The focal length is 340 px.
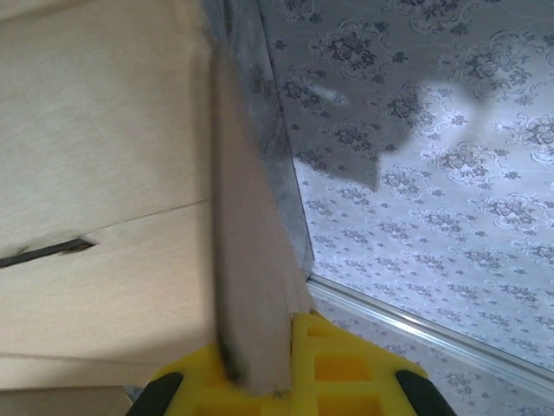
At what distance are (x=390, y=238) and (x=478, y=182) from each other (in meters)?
0.197

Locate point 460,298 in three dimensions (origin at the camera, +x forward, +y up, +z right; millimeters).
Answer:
(601, -160, 319)

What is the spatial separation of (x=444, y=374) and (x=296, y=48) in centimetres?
68.6

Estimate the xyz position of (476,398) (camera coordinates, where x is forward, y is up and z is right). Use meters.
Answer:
(0.656, -0.370, 0.382)

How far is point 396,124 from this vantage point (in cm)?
37.6

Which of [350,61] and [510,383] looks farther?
[510,383]

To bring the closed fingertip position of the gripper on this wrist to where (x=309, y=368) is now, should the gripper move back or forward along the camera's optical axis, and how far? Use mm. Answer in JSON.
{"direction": "back", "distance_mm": 26}

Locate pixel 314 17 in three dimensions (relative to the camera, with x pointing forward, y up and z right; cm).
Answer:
(32.5, 18.4, 3.2)

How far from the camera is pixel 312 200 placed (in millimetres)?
587

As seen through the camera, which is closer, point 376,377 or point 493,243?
point 376,377

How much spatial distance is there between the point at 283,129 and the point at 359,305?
500mm

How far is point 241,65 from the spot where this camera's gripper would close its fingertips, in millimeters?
314

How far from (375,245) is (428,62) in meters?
0.357

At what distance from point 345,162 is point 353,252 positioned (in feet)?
0.819

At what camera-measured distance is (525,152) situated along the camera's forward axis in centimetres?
32.7

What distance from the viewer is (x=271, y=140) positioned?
0.445 metres

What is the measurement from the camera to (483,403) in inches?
25.56

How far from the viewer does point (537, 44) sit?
256 mm

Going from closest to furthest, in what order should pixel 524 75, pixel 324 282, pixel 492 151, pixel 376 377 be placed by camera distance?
pixel 376 377
pixel 524 75
pixel 492 151
pixel 324 282

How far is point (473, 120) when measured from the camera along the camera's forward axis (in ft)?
1.078

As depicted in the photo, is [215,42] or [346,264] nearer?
[215,42]

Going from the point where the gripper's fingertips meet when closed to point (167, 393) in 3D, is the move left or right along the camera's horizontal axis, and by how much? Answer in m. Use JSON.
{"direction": "left", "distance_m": 0.021}

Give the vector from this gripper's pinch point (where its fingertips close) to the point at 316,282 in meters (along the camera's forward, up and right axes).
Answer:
(0.747, -0.149, 0.085)

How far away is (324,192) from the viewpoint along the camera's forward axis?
550 mm

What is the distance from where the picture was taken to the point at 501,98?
299mm

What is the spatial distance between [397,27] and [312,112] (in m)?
0.148

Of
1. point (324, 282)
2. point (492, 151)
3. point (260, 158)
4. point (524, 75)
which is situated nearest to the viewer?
point (524, 75)
